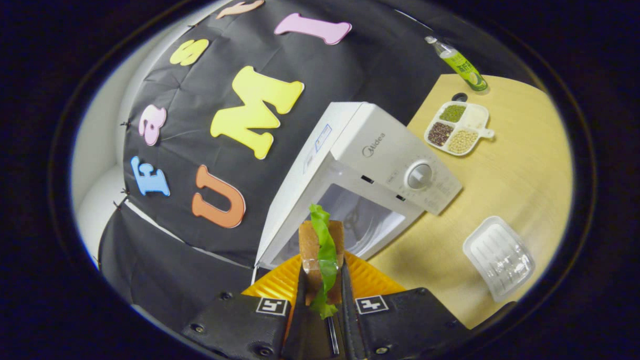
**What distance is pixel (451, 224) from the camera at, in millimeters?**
237

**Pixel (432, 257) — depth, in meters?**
0.247

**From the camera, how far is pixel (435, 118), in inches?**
15.1

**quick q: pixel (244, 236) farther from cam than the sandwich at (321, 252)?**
yes

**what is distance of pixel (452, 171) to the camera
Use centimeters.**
27.8

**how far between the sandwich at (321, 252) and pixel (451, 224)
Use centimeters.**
28.3

